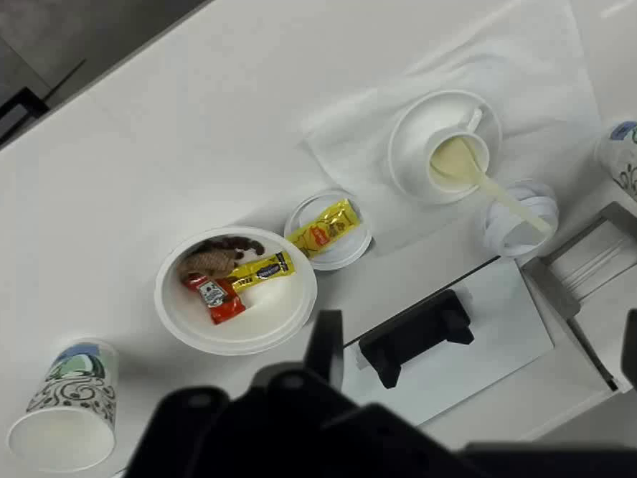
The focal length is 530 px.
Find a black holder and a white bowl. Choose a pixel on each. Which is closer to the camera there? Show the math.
Black holder: at (419, 334), depth ≈ 63.8 cm
White bowl: at (280, 309), depth ≈ 56.2 cm
Compare the depths: 56.2 < 63.8
Closer to the camera: white bowl
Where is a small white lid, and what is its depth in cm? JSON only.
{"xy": [341, 256], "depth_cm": 56.4}
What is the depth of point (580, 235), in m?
0.624
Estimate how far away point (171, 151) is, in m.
0.477
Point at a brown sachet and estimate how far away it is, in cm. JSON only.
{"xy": [209, 264], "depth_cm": 52.0}
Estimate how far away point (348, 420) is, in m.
0.095
